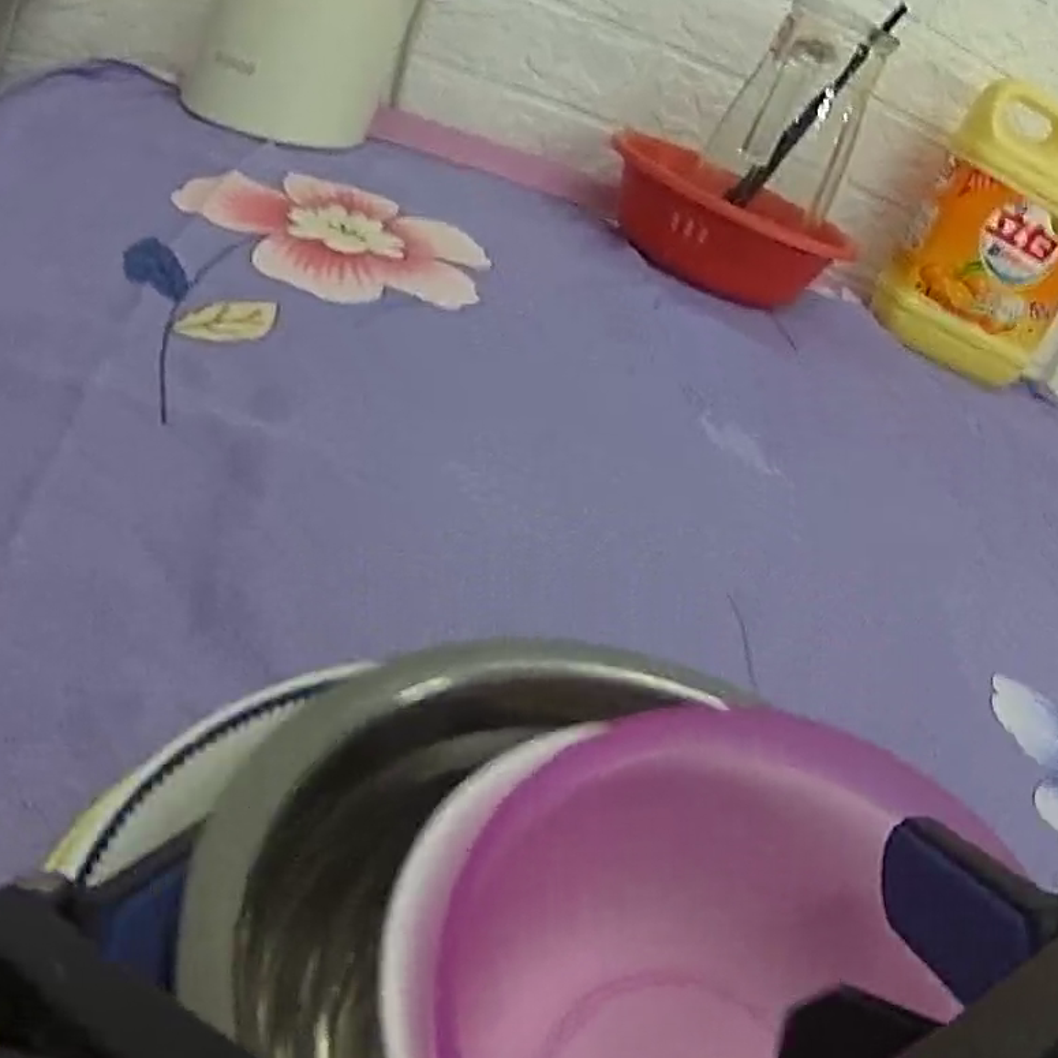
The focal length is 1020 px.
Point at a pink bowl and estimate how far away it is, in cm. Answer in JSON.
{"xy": [680, 877], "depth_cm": 15.2}
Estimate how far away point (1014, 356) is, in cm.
77.0
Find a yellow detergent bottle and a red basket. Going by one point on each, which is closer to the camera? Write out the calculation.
Yellow detergent bottle: pixel (976, 291), depth ≈ 73.1 cm
Red basket: pixel (756, 254), depth ≈ 61.3 cm
Depths: 61.3 < 73.1
Answer: red basket
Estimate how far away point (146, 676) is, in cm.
21.4
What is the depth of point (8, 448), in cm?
25.0
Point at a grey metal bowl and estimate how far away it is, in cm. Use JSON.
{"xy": [309, 833], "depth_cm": 13.5}
